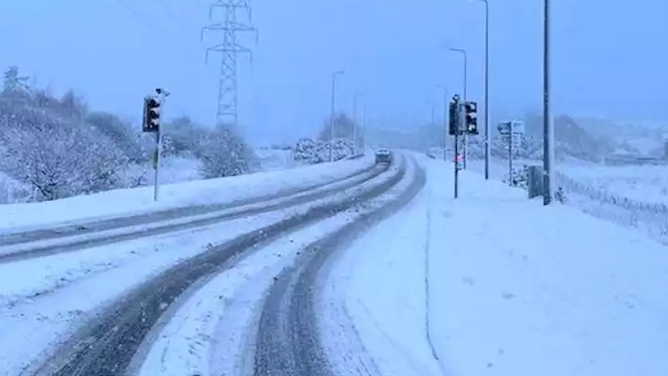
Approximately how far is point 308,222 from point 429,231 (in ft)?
10.3

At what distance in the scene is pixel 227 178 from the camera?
3611 centimetres

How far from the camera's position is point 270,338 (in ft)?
29.7

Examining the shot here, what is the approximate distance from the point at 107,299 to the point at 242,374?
390 centimetres

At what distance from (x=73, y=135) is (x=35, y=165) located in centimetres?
417

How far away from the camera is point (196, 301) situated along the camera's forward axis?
10919 mm

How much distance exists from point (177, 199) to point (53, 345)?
18718mm

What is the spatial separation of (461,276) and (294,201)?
15841mm

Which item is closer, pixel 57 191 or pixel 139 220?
pixel 139 220

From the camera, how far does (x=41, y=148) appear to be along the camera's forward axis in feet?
103

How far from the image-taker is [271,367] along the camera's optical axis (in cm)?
785

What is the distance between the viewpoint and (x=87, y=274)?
12691mm

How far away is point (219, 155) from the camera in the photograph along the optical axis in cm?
5368

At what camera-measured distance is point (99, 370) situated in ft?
24.4

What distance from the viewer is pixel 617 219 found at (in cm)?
2403

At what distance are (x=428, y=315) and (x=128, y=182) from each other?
30259mm

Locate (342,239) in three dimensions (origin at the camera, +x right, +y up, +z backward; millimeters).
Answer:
(174, -1082, -18585)

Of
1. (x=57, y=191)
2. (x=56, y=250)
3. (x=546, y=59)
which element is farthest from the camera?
(x=57, y=191)

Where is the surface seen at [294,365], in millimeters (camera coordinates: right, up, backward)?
(-357, -1592, -7962)

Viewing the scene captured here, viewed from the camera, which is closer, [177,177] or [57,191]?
[57,191]

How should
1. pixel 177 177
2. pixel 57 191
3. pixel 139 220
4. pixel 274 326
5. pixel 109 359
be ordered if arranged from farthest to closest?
pixel 177 177 > pixel 57 191 > pixel 139 220 > pixel 274 326 > pixel 109 359

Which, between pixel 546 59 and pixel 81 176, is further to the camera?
pixel 81 176

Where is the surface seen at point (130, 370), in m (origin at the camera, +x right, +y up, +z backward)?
(-1.73, -1.55, -7.46)
